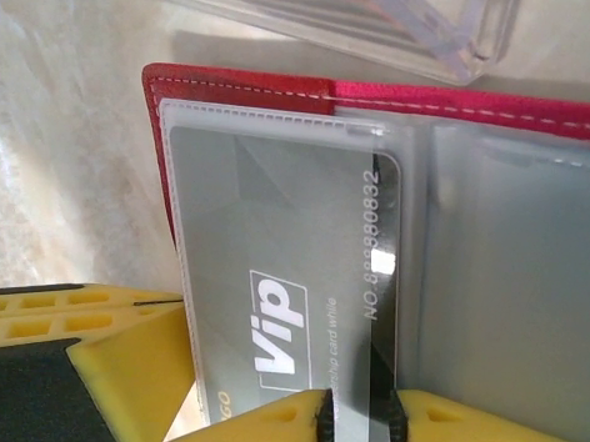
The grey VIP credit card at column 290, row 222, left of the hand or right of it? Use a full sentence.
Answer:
With the gripper as reference, the grey VIP credit card at column 290, row 222 sits to the left.
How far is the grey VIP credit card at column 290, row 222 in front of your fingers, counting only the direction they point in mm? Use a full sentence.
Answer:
Projected onto the approach axis, the distance from the fingertips to the grey VIP credit card at column 290, row 222 comes to 13 millimetres.
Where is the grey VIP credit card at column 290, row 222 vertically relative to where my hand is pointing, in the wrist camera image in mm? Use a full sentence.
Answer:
Looking through the wrist camera, the vertical separation between the gripper's forward line and the grey VIP credit card at column 290, row 222 is 34 millimetres up.
